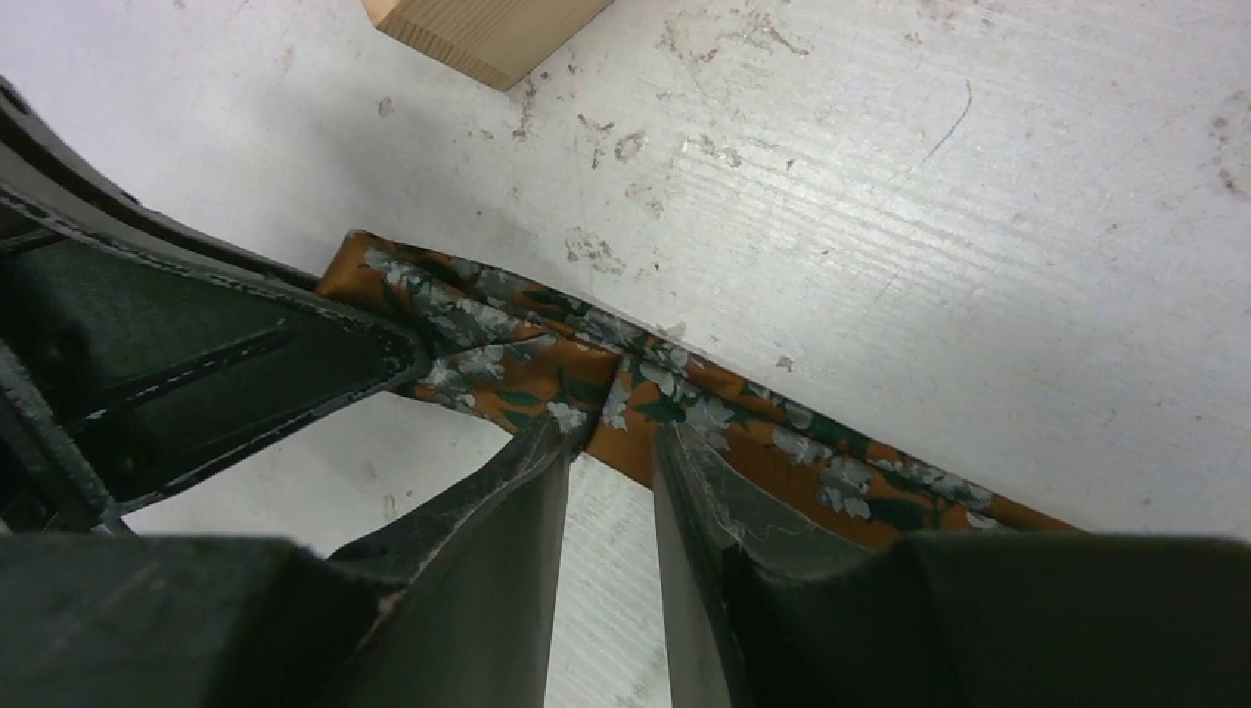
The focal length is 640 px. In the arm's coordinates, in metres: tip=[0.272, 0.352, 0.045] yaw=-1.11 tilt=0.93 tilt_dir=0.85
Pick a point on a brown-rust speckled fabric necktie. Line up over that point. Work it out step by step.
Brown-rust speckled fabric necktie: at (536, 353)
Where the gripper would land: (669, 412)
Offset right in the image ~ -0.030 m
Offset up in the image ~ 0.017 m
Image right, in the arm's axes = (cos(yaw), sin(yaw)) = (cos(-1.11), sin(-1.11)) = (0.445, -0.896)
Image up, in the arm's axes = (-sin(yaw), cos(yaw)) = (0.896, 0.445)
Move = offset right * image right + offset up * image up = -0.030 * (0.445, -0.896) + 0.017 * (0.896, 0.445) = (0.002, 0.034) m
New position = tip + move = (0.272, 0.352) + (0.002, 0.034) = (0.274, 0.386) m
Length of the move = sqrt(0.002**2 + 0.034**2) = 0.034 m
Lined up to begin with (within 0.02 m)? 0.034 >= 0.02, so no
